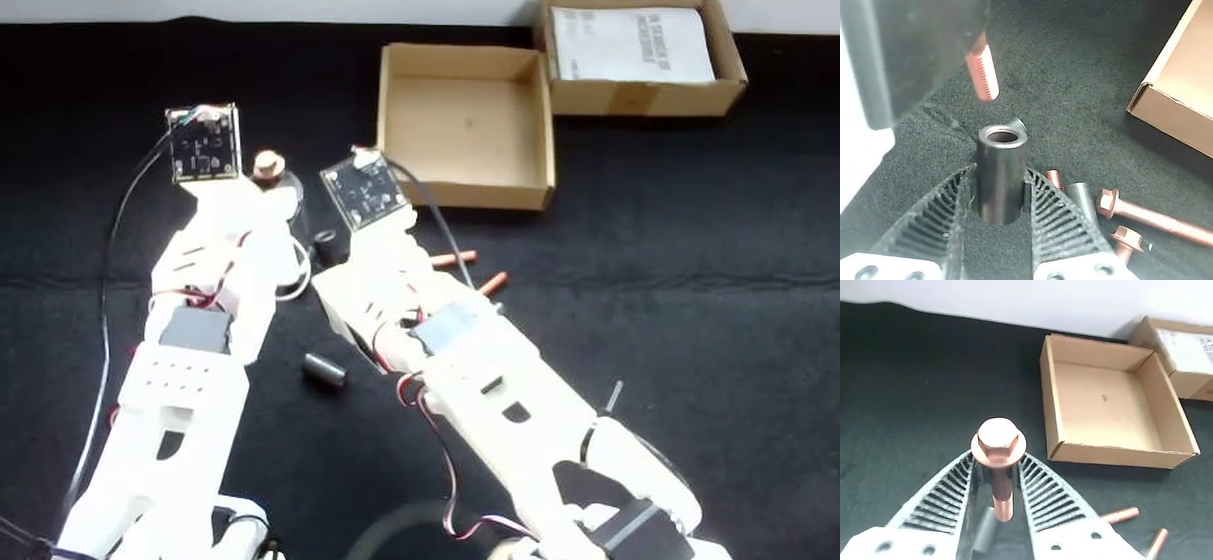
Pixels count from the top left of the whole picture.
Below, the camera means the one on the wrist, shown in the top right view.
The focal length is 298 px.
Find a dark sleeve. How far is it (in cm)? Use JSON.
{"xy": [1003, 162], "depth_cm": 10.8}
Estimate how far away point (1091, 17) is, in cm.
27.4
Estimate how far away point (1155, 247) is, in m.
0.197
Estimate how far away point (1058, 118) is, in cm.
23.6
